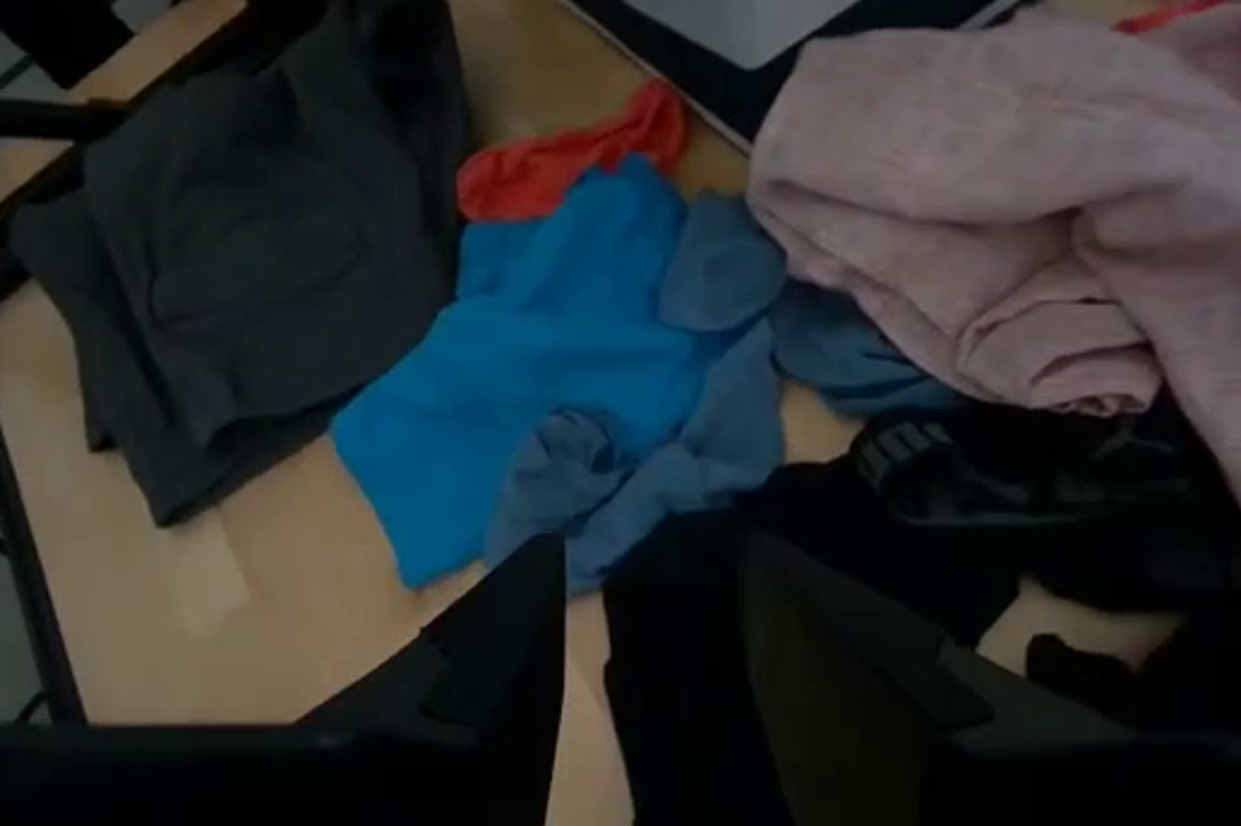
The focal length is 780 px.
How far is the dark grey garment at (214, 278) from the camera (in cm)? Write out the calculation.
Physical size ≈ 29.7 cm
Opposite edges: (80, 365), (464, 118)
Apparent size = sqrt((464 - 80)^2 + (365 - 118)^2) = 457 px
Depth = focal length * physical size / apparent size = 780 * 29.7 / 457 = 50.7 cm
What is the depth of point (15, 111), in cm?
53.6
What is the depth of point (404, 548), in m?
0.415
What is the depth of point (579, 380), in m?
0.388
